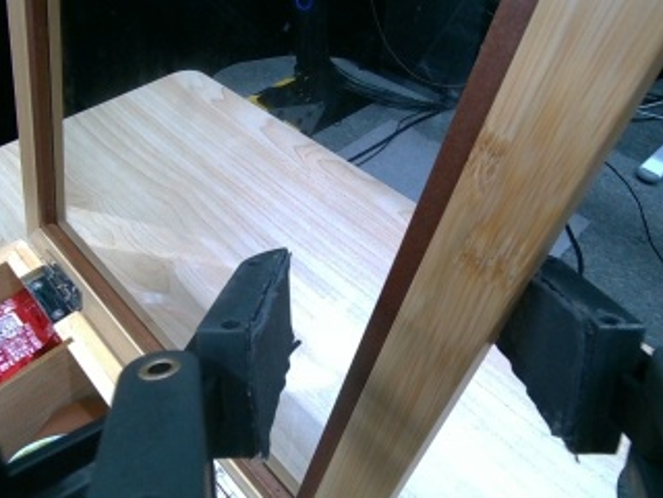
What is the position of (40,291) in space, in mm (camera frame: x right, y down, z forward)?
(-141, 21, 227)

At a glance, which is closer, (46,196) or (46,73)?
(46,73)

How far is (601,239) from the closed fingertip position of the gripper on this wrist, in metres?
1.27

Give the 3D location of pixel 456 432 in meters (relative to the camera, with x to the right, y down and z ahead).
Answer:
(0.069, 0.101, 0.244)

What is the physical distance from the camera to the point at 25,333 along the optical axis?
8.99 inches

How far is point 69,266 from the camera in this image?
21.9 cm

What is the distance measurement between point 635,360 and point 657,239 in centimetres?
136.9

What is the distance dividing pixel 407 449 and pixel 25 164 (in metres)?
0.23

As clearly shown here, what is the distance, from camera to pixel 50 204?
227mm

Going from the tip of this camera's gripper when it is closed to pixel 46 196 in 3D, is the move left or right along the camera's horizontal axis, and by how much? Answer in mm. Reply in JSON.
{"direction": "left", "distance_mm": 152}

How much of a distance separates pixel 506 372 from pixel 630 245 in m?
1.12

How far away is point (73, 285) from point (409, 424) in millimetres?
190

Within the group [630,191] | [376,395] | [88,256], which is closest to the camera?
[376,395]

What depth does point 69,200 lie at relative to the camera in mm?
238

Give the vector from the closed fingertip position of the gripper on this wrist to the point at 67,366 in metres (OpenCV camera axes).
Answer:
(-0.134, 0.046, 0.098)

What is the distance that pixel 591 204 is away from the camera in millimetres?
1245

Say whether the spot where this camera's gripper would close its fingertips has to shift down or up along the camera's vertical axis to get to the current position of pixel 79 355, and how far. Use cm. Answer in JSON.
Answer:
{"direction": "down", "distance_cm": 4.0}

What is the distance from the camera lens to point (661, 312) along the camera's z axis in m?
1.02

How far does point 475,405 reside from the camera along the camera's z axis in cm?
25.3

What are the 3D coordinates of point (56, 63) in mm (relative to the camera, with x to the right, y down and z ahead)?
(-114, -77, 193)

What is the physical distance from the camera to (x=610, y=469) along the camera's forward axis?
22.7 cm

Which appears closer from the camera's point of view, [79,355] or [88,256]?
[79,355]

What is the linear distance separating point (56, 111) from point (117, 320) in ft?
0.31

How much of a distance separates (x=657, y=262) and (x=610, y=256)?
0.391ft

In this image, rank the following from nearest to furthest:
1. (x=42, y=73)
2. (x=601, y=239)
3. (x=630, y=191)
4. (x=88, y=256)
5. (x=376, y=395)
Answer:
(x=376, y=395) → (x=42, y=73) → (x=88, y=256) → (x=601, y=239) → (x=630, y=191)

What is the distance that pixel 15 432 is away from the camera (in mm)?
206

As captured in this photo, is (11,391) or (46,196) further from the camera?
(46,196)
